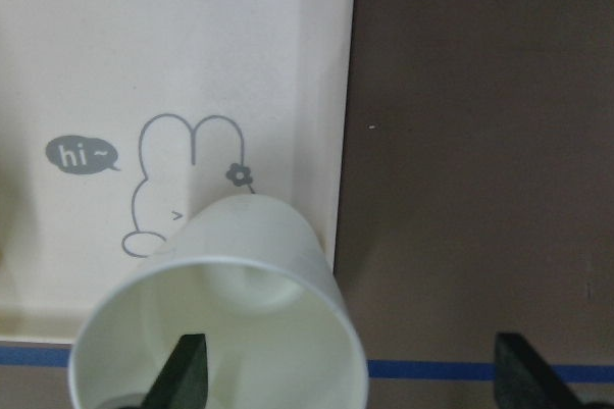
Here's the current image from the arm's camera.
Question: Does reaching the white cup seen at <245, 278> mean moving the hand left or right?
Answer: left

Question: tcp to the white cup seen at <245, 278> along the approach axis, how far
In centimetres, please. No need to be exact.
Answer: about 5 centimetres

